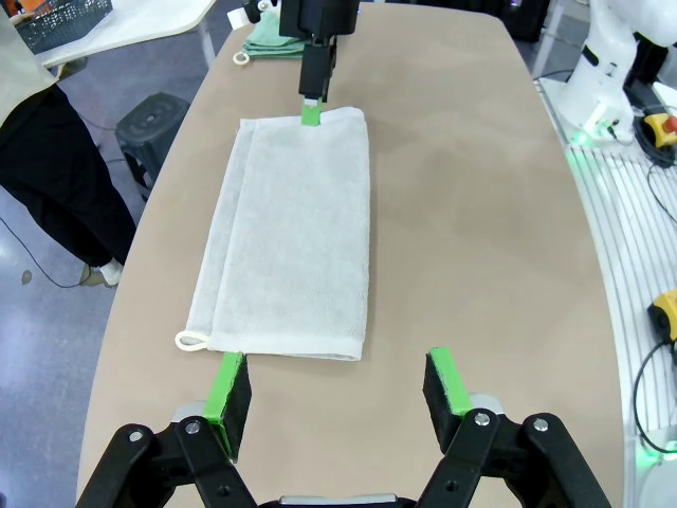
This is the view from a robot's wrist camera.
Depth comparison of the point at (215, 22) and the point at (504, 252): the farther is the point at (215, 22).
The estimated depth of the point at (189, 422) from the camera is 3.7 in.
The depth of the point at (72, 457) minus the depth of the point at (445, 231) comes out to 23.7 in.
The z-distance from the camera to the point at (33, 300) is 52.3 in.
The point at (261, 442) appears at a camera distance of 12.9 in.
